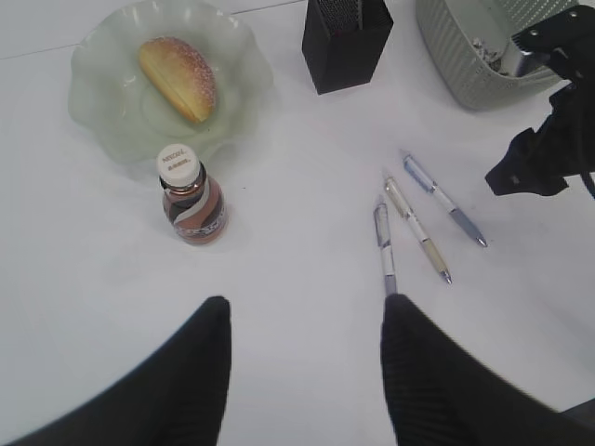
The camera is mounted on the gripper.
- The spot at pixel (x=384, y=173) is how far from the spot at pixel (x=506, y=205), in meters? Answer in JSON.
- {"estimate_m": 0.150}
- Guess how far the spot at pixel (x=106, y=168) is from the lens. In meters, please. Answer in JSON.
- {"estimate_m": 0.524}
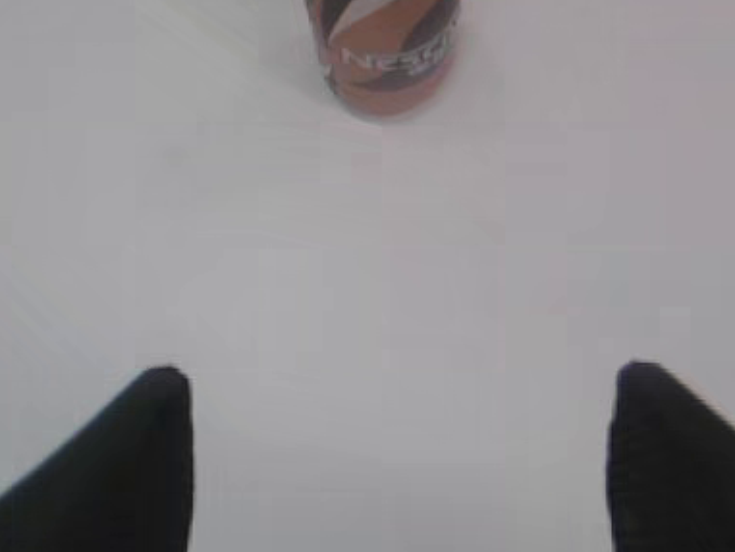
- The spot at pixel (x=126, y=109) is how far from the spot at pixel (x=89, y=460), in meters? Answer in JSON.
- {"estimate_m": 0.332}
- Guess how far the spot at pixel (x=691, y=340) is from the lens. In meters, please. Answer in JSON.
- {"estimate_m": 0.375}
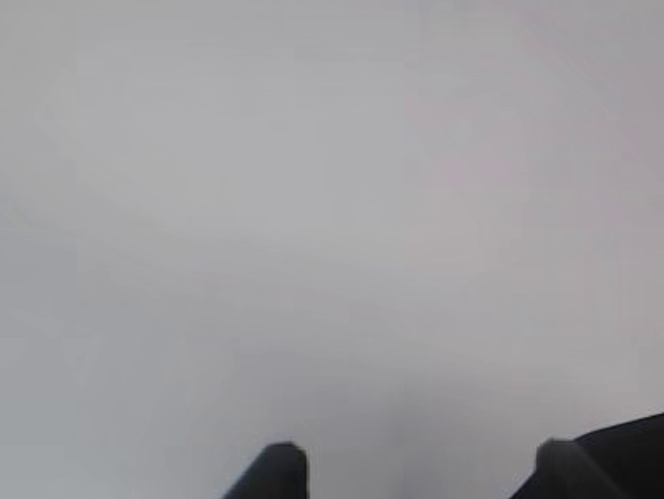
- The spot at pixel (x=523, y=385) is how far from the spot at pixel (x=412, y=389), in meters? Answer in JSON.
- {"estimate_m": 0.047}
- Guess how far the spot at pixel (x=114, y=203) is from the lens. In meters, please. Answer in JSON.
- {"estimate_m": 0.336}
